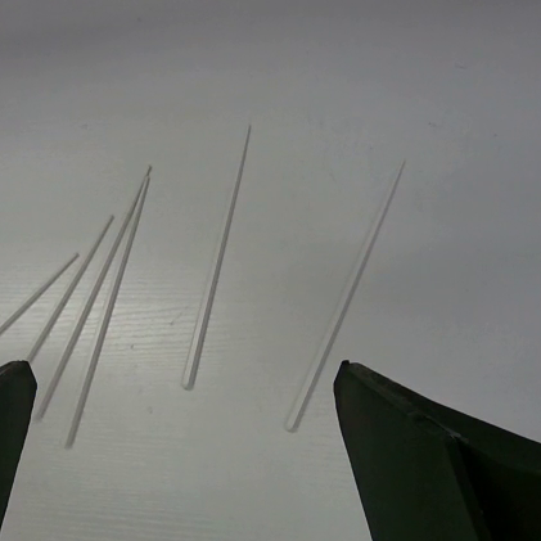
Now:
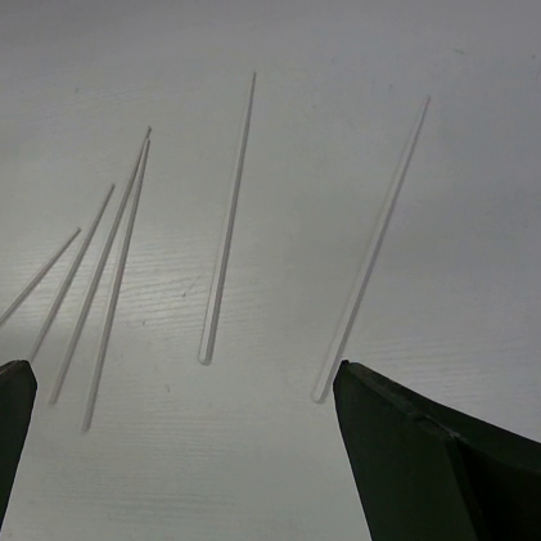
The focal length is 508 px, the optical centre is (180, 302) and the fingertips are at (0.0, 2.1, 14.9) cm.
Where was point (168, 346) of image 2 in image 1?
[154, 370]
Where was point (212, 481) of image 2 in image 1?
[187, 500]
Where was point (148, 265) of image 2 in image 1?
[140, 293]
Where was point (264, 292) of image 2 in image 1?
[246, 325]
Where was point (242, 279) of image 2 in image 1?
[226, 312]
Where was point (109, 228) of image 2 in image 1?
[106, 255]
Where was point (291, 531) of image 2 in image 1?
out of view
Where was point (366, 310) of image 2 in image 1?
[340, 347]
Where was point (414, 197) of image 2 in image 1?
[388, 248]
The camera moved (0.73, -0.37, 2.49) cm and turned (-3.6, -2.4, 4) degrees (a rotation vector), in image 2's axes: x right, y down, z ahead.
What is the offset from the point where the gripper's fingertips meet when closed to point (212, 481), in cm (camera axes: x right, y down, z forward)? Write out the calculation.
Match in image 1: (187, 500)
Lens distortion: small
With the camera's turn undone = (187, 500) rotated by (3.6, 2.4, -4) degrees = (220, 463)
Parallax in y = 463 − 481 = -18 px
Pixels from centre = 463 − 302 = 161 px
Depth = (focal length × move down − pixels from centre × move ahead) / parallax = (508 × (-0.37) − 161 × 2.49) / (-18) = (-187.96 − 400.89) / (-18) = -588.85 / (-18) = 32.7 cm
Right of the camera = (x − centre x) × depth / focal length = (212 − 180) × 32.7 / 508 = 2.1 cm
Down from the camera = (y − centre y) × depth / focal length = (481 − 302) × 32.7 / 508 = 11.5 cm
Offset = (right, down, depth) − fingertips = (2.1, 11.5, 32.7) − (0.0, 2.1, 14.9) = (2.1, 9.4, 17.8) cm
Between the fingers? no
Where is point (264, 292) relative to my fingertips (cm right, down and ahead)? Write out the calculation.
Match in image 1: (246, 325)
Lens distortion: small
With the camera's turn undone = (246, 325) rotated by (3.6, 2.4, -4) degrees = (268, 288)
Parallax in x = 268 − 264 = 4 px, too small to triangulate
Estimated depth ≈ 35.2 cm
Right of the camera = (x − centre x) × depth / focal length = (264 − 180) × 35.2 / 508 = 5.8 cm
Down from the camera = (y − centre y) × depth / focal length = (292 − 302) × 35.2 / 508 = -0.7 cm
Offset = (right, down, depth) − fingertips = (5.8, -0.7, 35.2) − (0.0, 2.1, 14.9) = (5.8, -2.8, 20.3) cm
Between the fingers? no
